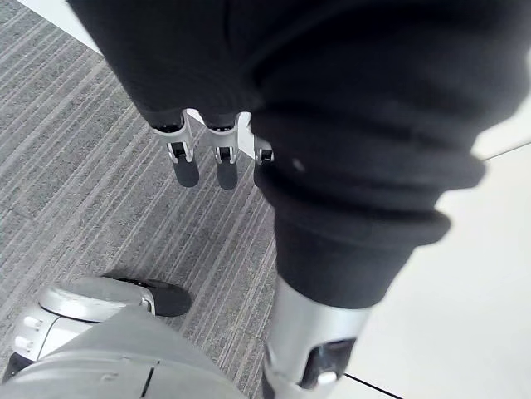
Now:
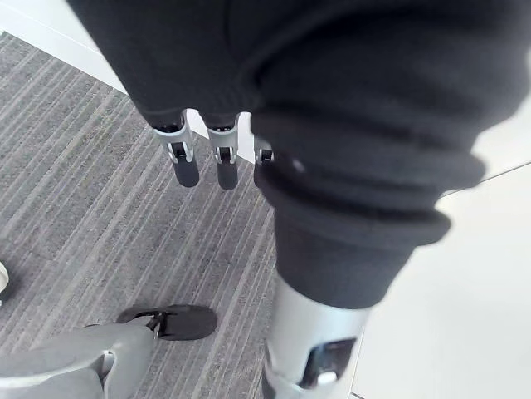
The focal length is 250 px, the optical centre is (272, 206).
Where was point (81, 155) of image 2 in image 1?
[67, 120]
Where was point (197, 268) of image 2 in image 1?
[178, 240]
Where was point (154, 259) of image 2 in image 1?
[136, 229]
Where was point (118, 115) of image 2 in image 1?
[107, 84]
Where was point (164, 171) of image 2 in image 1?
[151, 145]
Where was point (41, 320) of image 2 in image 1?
[18, 278]
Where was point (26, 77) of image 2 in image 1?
[15, 36]
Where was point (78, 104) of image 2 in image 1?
[67, 69]
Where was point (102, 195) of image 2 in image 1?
[87, 162]
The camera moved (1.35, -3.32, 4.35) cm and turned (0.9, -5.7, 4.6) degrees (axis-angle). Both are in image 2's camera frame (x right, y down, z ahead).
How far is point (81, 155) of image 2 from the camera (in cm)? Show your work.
Match in image 1: (67, 120)
Lens distortion: small
With the camera's turn undone = (67, 120) rotated by (-0.9, 5.7, -4.6) degrees = (101, 145)
Shift in x = 101 - 81 = 20 px
Pixels from centre = 101 - 272 = -171 px
Depth = (focal length * move right - pixels from centre * move ahead) / shift = (250 * 1.35 - (-171) * 4.35) / 20 = (337.5 - (-743.85)) / 20 = 1081.35 / 20 = 54.1 cm
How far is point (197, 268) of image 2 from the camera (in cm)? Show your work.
Match in image 1: (178, 240)
Lens distortion: small
With the camera's turn undone = (178, 240) rotated by (-0.9, 5.7, -4.6) degrees = (208, 249)
Shift in y = 249 - 268 = -19 px
Pixels from centre = 249 - 206 = 43 px
Depth = (focal length * move down - pixels from centre * move ahead) / shift = (250 * (-3.32) - 43 * 4.35) / (-19) = (-830 - 187.05) / (-19) = -1017.05 / (-19) = 53.5 cm
